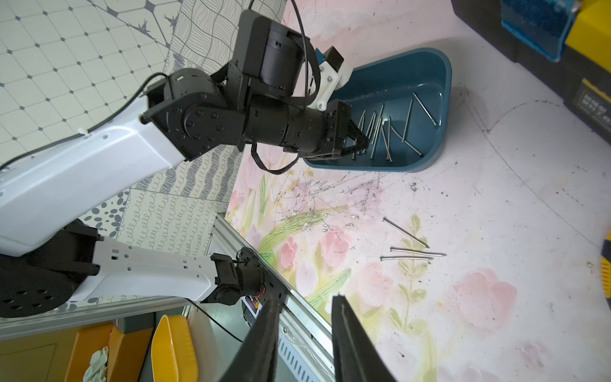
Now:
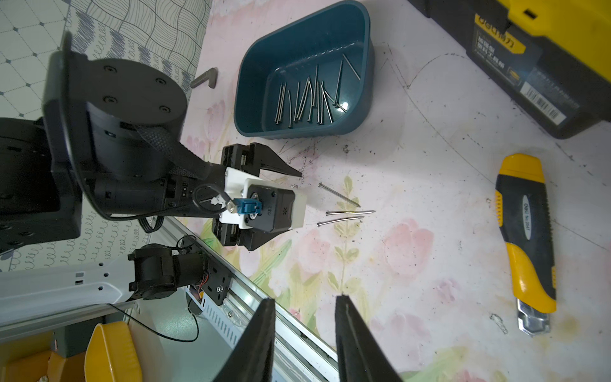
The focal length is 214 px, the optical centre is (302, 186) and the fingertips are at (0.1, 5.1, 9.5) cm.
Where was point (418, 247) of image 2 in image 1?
[498, 301]
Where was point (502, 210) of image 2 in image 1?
[609, 281]
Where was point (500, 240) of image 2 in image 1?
[606, 311]
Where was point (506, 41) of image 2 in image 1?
out of view
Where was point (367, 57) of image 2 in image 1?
[448, 103]
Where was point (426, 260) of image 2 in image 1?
[508, 317]
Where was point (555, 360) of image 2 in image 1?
out of view
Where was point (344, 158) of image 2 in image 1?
[411, 196]
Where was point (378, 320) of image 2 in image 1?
[446, 369]
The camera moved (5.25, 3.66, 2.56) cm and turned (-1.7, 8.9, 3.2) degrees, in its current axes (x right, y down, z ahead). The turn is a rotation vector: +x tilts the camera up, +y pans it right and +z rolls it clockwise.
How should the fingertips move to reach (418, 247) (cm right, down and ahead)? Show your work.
Same point in image 1: (498, 301)
Lens distortion: small
Corrected for the turn = (498, 301) rotated by (1.7, -8.9, -3.2) degrees = (447, 271)
Disparity in x = 447 − 418 = 29 px
Pixels from centre = 447 − 302 = 145 px
Depth = (focal length × move right − pixels from centre × move ahead) / disparity = (214 × 5.25 − 145 × 2.56) / 29 = (1123.5 − 371.2) / 29 = 752.3 / 29 = 25.9 cm
Right of the camera ≈ 14.1 cm
Down from the camera ≈ 6.9 cm
From the fingertips = (right, down, depth) − fingertips = (14.1, 6.9, 25.9) − (0.1, 5.1, 9.5) = (14.0, 1.8, 16.4) cm
Between the fingers? no
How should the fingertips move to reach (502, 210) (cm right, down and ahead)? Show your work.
Same point in image 1: (609, 281)
Lens distortion: small, but non-square pixels can throw off triangulation
Estimated depth ≈ 20.9 cm
Right of the camera ≈ 19.6 cm
Down from the camera ≈ 2.2 cm
From the fingertips = (right, down, depth) − fingertips = (19.6, 2.2, 20.9) − (0.1, 5.1, 9.5) = (19.5, -2.9, 11.4) cm
Between the fingers? no
